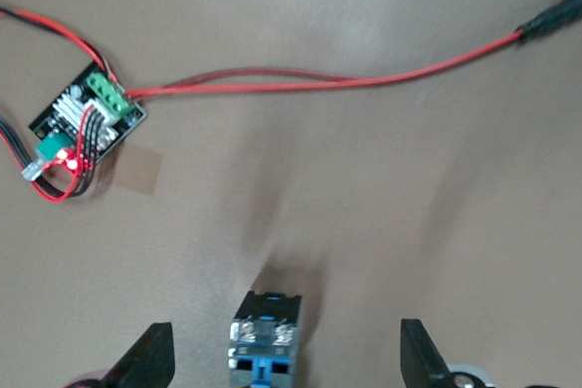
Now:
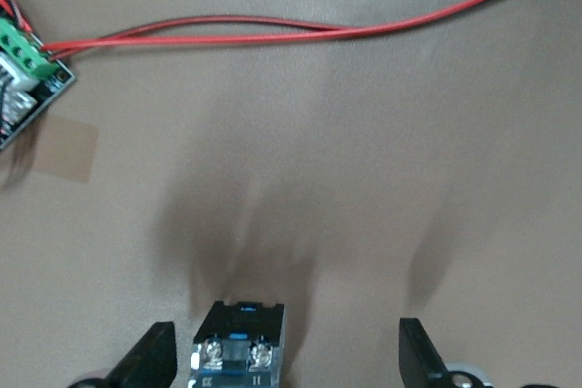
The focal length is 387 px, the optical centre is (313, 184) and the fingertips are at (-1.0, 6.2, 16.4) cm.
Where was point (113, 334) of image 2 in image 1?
[169, 312]
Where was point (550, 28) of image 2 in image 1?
[526, 79]
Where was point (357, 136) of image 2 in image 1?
[364, 163]
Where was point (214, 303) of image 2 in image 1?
[248, 292]
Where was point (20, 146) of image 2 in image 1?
[104, 166]
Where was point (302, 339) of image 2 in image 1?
[317, 322]
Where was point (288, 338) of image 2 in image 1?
[305, 321]
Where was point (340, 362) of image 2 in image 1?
[347, 342]
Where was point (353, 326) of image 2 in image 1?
[359, 314]
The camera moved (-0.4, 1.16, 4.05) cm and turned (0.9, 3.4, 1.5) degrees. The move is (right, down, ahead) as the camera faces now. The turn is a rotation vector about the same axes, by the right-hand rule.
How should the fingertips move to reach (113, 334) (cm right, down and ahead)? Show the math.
Same point in image 1: (169, 312)
Lens distortion: small
Corrected for the turn = (169, 312) rotated by (-0.9, -3.4, -1.5) degrees = (145, 326)
Parallax in x = 145 − 113 = 32 px
Pixels from centre = 145 − 313 = -168 px
Depth = (focal length × move right − pixels from centre × move ahead) / parallax = (387 × (-0.4) − (-168) × 4.05) / 32 = (-154.8 − (-680.4)) / 32 = 525.6 / 32 = 16.4 cm
Right of the camera = (x − centre x) × depth / focal length = (113 − 313) × 16.4 / 387 = -8.5 cm
Down from the camera = (y − centre y) × depth / focal length = (334 − 184) × 16.4 / 387 = 6.4 cm
Offset = (right, down, depth) − fingertips = (-8.5, 6.4, 16.4) − (-1.0, 6.2, 16.4) = (-7.5, 0.2, 0.0) cm
Between the fingers? no
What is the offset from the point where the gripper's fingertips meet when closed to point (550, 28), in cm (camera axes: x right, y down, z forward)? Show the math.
Same point in image 1: (526, 79)
Lens distortion: small
Corrected for the turn = (526, 79) rotated by (-0.9, -3.4, -1.5) degrees = (494, 83)
Parallax in x = 494 − 550 = -56 px
Pixels from centre = 494 − 313 = 181 px
Depth = (focal length × move right − pixels from centre × move ahead) / parallax = (387 × (-0.4) − 181 × 4.05) / (-56) = (-154.8 − 733.05) / (-56) = -887.85 / (-56) = 15.9 cm
Right of the camera ≈ 9.9 cm
Down from the camera ≈ -6.5 cm
Offset = (right, down, depth) − fingertips = (9.9, -6.5, 15.9) − (-1.0, 6.2, 16.4) = (10.9, -12.7, -0.5) cm
Between the fingers? no
